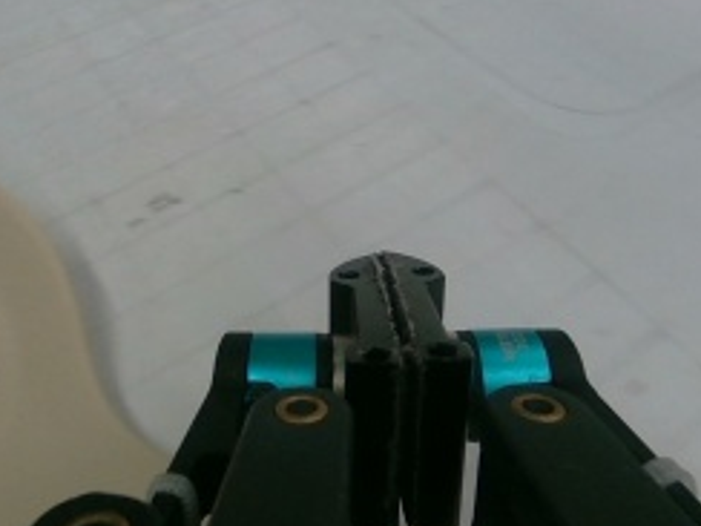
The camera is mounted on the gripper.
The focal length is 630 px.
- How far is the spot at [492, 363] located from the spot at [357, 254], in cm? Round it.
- Roughly 9 centimeters.
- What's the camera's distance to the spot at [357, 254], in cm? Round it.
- Roughly 16 centimeters.
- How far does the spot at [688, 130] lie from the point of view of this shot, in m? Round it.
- Roughly 0.19 meters.
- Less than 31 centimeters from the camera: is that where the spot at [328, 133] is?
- Yes.
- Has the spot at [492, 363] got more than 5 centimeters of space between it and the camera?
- Yes.
